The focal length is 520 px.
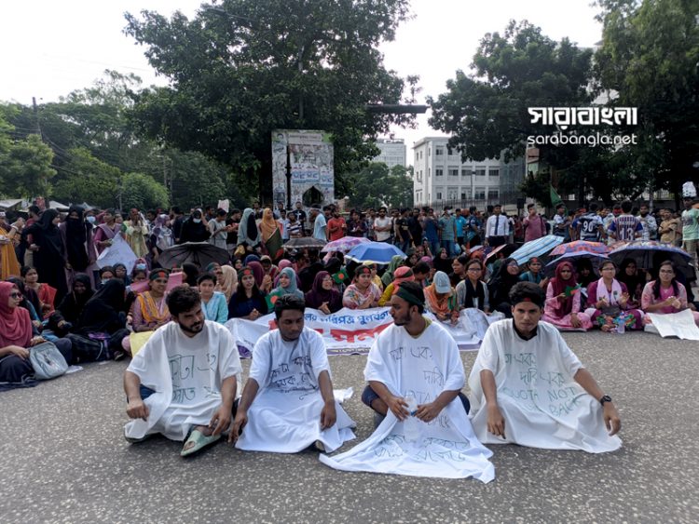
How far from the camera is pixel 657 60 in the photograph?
19.6 meters

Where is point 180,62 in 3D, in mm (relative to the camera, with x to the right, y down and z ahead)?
(-5439, -6412, 16750)

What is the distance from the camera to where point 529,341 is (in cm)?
379

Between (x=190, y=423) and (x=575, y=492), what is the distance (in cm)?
251

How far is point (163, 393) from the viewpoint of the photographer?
12.3 feet

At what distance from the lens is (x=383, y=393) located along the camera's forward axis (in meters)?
3.59

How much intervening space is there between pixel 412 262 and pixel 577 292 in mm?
2813

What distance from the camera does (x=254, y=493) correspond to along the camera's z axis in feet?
10.0

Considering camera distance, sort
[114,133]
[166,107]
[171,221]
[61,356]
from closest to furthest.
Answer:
[61,356] < [171,221] < [166,107] < [114,133]

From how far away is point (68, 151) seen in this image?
139 ft

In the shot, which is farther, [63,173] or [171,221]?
[63,173]

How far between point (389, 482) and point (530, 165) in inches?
1722

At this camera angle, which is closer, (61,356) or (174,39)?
(61,356)

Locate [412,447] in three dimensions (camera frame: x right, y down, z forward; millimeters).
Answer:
(419, 1236, 3471)

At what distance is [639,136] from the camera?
70.9 feet

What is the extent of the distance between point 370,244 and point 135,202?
3556 cm

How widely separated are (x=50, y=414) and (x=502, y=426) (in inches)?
149

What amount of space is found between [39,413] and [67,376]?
48.5 inches

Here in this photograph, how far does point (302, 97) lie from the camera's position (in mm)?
16938

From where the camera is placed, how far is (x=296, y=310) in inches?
148

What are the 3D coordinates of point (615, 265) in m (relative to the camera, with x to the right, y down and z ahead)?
(4.12, 0.06, 8.07)

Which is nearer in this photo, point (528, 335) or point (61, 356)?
point (528, 335)

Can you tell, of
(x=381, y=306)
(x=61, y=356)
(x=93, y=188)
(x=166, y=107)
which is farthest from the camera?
(x=93, y=188)
